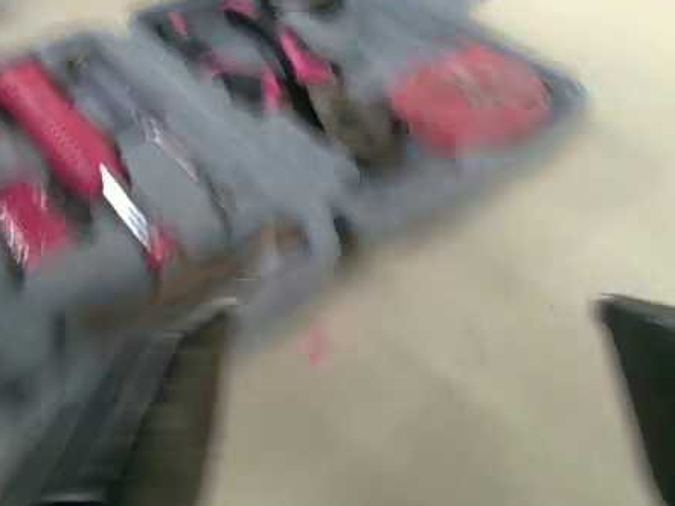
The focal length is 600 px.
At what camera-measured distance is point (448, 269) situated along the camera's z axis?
0.657 feet

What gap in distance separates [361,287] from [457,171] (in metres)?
0.06

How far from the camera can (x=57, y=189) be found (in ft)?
0.71

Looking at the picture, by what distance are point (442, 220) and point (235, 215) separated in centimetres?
7.4

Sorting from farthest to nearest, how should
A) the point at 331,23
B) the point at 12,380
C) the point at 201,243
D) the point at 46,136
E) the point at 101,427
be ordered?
the point at 331,23, the point at 46,136, the point at 201,243, the point at 12,380, the point at 101,427

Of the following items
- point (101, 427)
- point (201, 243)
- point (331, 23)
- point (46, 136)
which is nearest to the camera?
point (101, 427)

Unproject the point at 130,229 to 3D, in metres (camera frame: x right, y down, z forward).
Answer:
(-0.070, -0.008, 0.202)

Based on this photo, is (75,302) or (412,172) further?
(412,172)

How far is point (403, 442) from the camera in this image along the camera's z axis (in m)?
0.16

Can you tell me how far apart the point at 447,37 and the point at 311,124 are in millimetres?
90

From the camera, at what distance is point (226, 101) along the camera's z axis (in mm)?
245

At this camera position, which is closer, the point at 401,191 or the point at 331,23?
the point at 401,191

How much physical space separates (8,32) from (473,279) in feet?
0.99

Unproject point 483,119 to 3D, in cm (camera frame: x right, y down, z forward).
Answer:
(5.5, -5.1, 22.5)

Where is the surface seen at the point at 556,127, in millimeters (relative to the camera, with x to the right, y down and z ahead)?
(83, -48, 224)

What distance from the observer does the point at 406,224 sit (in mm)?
199

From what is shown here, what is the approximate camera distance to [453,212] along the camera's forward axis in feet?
0.72

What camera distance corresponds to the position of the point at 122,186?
0.704ft

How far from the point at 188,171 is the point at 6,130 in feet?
0.28

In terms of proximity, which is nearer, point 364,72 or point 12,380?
point 12,380

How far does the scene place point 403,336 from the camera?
7.20 inches

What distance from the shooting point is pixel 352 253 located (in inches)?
8.03

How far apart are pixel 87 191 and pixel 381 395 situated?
0.13 m
